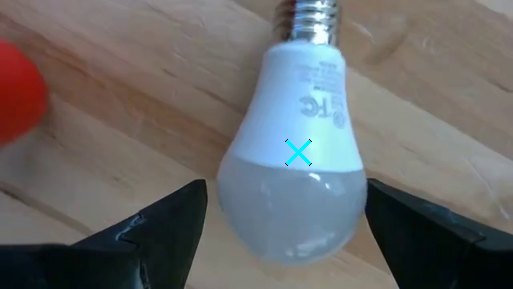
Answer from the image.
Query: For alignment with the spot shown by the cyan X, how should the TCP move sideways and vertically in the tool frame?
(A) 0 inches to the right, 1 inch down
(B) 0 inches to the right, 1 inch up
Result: B
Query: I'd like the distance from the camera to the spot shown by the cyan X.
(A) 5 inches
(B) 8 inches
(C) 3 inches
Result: C
